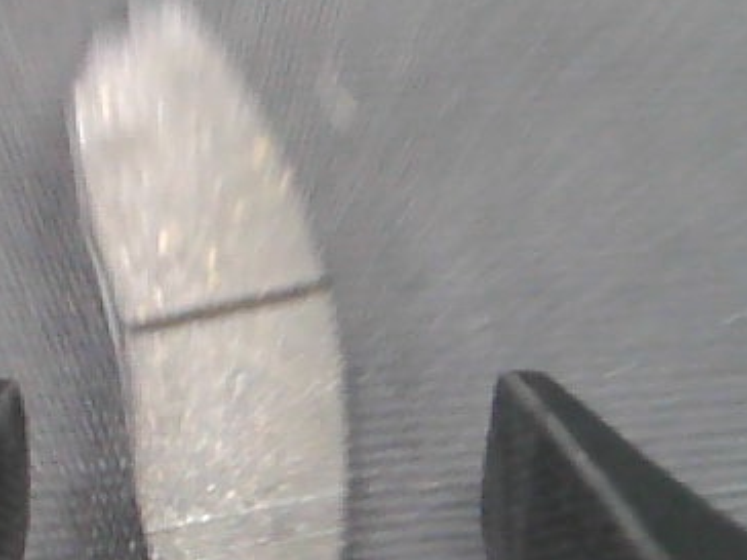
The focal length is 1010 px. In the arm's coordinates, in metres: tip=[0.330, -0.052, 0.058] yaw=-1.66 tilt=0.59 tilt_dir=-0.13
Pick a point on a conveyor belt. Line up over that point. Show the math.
Conveyor belt: pixel (657, 52)
Where the gripper would land: (251, 434)
Error right in the image ~ 0.077 m
Error up in the image ~ 0.070 m
Image right, in the arm's axes = (cos(yaw), sin(yaw)) = (cos(-1.66), sin(-1.66)) = (-0.089, -0.996)
Image up, in the arm's axes = (-sin(yaw), cos(yaw)) = (0.996, -0.089)
Move = error right * image right + error up * image up = 0.077 * (-0.089, -0.996) + 0.070 * (0.996, -0.089) = (0.063, -0.083) m
New position = tip + move = (0.330, -0.052) + (0.063, -0.083) = (0.393, -0.135) m
Length of the move = sqrt(0.063**2 + (-0.083)**2) = 0.104 m
Lined up before the move (within 0.02 m)? 0.104 >= 0.02, so no
